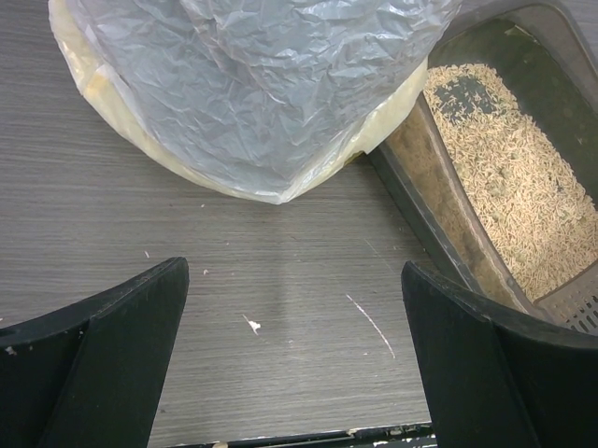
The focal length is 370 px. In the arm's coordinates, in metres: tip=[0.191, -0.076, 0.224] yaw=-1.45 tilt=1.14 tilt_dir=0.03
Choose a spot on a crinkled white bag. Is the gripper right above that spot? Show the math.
Crinkled white bag: pixel (252, 97)
Where the gripper would land: (252, 297)
Offset right in the picture ≈ -0.018 m
Offset up in the picture ≈ 0.086 m
Picture right, in the arm's axes = (cos(yaw), sin(yaw)) = (cos(-1.45), sin(-1.45)) = (0.121, -0.993)
Picture up, in the arm's axes = (-sin(yaw), cos(yaw)) = (0.993, 0.121)
Move = offset right × picture right + offset up × picture up = -0.018 × (0.121, -0.993) + 0.086 × (0.993, 0.121) = (0.083, 0.028) m
Goal = tip + move = (0.191, -0.076) + (0.083, 0.028) = (0.274, -0.048) m
Length of the move = √(0.083² + 0.028²) = 0.088 m
Lined up (within 0.02 m)? 0.088 ≥ 0.02, so no
